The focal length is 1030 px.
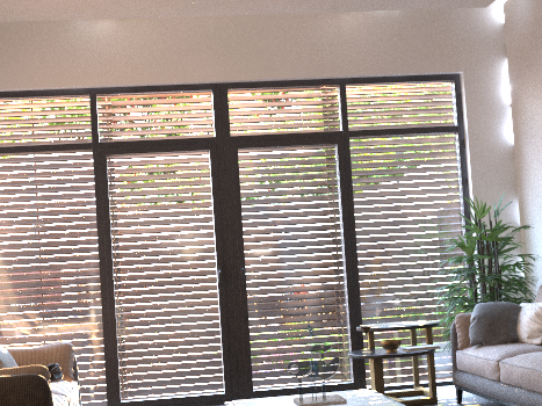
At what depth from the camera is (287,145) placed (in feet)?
31.0

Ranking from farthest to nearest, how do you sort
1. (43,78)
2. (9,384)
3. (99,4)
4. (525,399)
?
1. (43,78)
2. (99,4)
3. (525,399)
4. (9,384)

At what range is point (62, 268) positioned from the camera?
30.2 feet

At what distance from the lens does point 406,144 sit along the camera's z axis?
9.67 meters

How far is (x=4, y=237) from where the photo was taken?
360 inches

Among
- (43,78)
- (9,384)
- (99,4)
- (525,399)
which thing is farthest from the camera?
(43,78)

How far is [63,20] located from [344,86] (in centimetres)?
261

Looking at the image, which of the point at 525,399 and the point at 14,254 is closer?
the point at 525,399

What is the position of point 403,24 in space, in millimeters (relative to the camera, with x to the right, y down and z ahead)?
(1233, -1658, 9569)

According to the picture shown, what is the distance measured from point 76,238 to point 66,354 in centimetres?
177

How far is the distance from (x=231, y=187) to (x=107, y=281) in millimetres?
1394

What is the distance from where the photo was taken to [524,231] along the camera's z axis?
948 centimetres

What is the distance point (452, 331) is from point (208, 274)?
2.35 metres

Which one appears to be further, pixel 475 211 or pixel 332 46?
pixel 332 46

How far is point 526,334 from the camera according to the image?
7.62 metres

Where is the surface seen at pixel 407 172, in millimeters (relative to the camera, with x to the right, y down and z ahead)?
(1290, -289, 9652)

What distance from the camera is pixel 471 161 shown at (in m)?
9.55

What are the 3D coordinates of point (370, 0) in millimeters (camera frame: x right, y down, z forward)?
(856, -1734, 8813)

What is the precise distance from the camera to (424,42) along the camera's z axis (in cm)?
958

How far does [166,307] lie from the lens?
30.4ft

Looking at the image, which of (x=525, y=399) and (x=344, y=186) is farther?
(x=344, y=186)

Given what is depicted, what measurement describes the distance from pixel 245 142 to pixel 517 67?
2.59 meters

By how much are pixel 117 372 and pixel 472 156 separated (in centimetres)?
381
